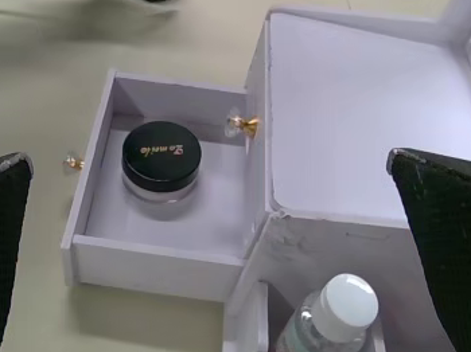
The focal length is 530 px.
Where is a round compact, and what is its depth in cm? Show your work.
Location: (160, 159)
Edge pixels: (162, 121), (162, 202)
Span in the image = 202 - 121 = 81 px
Real span ≈ 5.3 cm
Distance = focal length · real span / span in the image = 530 · 5.3 / 81 = 34.7 cm
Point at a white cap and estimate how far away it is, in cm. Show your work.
Location: (343, 312)
Edge pixels: (321, 332), (367, 285)
Span in the image = √((367 - 321)² + (332 - 285)²) = 66 px
Real span ≈ 2.7 cm
Distance = focal length · real span / span in the image = 530 · 2.7 / 66 = 21.7 cm
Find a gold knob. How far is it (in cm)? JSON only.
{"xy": [236, 124], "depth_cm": 29.8}
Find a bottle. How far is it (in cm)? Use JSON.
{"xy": [322, 336], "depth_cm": 22.0}
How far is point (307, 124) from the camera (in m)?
0.26
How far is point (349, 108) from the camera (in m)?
0.27
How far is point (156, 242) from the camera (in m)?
0.33
